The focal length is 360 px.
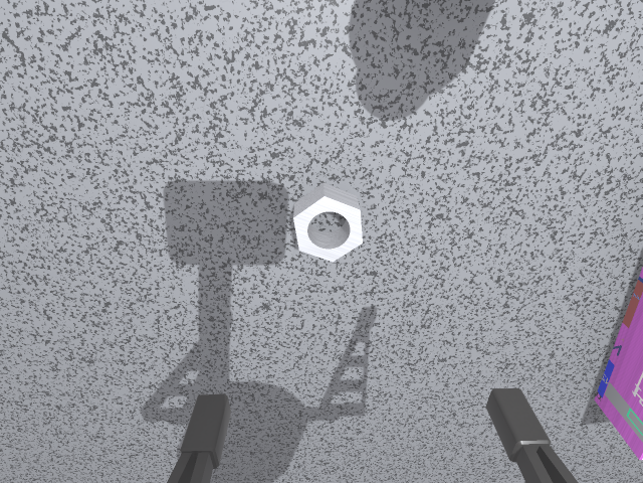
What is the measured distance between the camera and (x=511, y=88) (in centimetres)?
16.2

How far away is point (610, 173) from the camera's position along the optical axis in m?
0.184

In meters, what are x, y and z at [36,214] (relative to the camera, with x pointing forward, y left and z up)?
(0.188, 0.147, 0.014)

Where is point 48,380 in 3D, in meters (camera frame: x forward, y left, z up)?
(0.253, 0.190, -0.097)

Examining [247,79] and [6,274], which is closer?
[247,79]

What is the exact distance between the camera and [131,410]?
27.2cm

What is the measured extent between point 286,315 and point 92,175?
0.424 ft

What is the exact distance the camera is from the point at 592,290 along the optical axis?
223mm

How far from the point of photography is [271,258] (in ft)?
0.672

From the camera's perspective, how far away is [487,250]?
20.6 cm

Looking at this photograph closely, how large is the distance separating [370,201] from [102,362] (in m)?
0.208

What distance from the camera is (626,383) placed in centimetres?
24.1

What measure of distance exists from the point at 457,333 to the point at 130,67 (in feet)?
0.765

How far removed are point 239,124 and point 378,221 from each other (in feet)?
0.280

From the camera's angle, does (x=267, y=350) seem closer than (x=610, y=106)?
No

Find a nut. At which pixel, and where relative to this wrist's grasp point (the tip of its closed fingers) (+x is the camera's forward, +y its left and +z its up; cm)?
(331, 239), offset (9.0, 0.5, 4.5)

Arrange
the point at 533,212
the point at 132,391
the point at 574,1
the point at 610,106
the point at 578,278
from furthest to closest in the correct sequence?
the point at 132,391 → the point at 578,278 → the point at 533,212 → the point at 610,106 → the point at 574,1

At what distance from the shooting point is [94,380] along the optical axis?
0.834 ft
